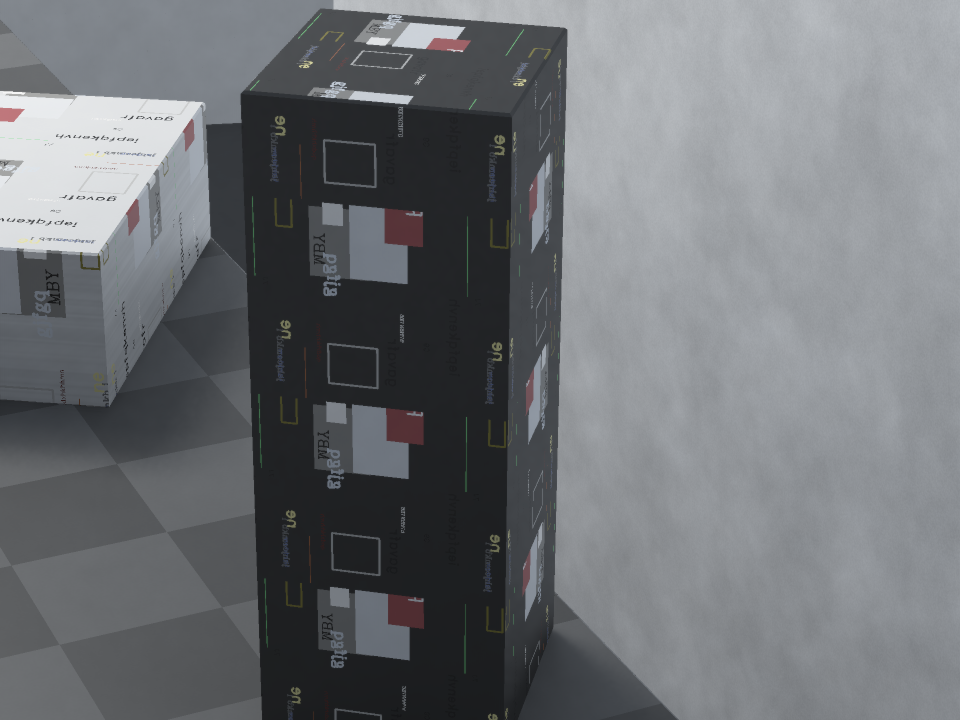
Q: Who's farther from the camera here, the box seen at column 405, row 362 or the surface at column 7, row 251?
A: the surface at column 7, row 251
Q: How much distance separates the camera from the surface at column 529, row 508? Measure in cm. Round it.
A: roughly 73 cm
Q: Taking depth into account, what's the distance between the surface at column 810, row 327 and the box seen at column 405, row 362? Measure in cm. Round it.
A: roughly 39 cm
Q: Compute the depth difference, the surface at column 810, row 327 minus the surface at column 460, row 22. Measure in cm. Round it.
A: roughly 32 cm
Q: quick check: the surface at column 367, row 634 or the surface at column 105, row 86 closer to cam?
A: the surface at column 367, row 634
